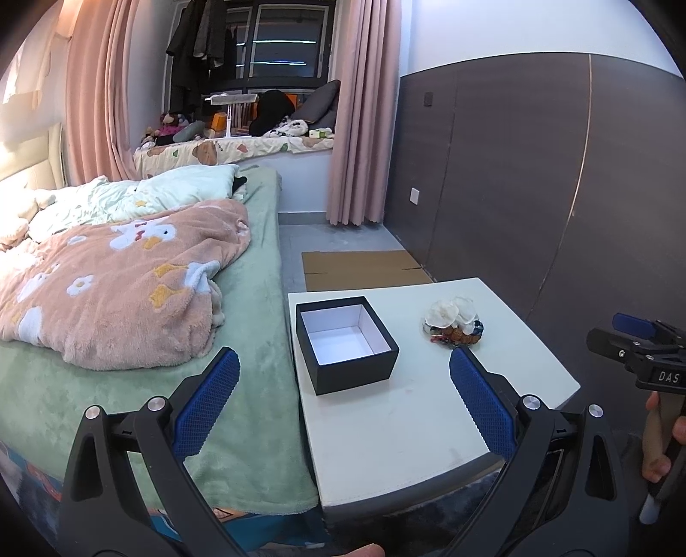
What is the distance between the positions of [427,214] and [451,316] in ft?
3.838

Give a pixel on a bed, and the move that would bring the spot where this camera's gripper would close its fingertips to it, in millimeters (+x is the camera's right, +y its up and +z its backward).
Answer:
[250, 414], offset (-111, -134, -142)

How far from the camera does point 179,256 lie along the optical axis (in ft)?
1.363

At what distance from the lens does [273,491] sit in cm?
19.5

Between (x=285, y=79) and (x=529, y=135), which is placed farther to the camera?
(x=285, y=79)

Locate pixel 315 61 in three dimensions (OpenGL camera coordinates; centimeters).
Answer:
(-28.4, 222.2, -207.1)

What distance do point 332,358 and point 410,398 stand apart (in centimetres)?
12.3

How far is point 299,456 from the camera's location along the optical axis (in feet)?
0.782

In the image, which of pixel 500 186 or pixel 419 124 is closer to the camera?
pixel 500 186

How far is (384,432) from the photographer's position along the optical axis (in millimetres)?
266

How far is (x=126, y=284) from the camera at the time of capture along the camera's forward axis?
322 millimetres

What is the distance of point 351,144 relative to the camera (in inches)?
62.88

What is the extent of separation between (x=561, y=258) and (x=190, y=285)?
979 millimetres

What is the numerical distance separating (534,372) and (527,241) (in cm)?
62.0

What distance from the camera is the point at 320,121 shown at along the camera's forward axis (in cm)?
176.1

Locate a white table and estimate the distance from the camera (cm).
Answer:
(412,420), 28.2 cm

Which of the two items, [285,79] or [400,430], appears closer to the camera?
[400,430]

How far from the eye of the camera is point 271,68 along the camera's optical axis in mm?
2004

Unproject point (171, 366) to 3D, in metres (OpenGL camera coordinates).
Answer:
(-0.248, -0.132, -0.305)
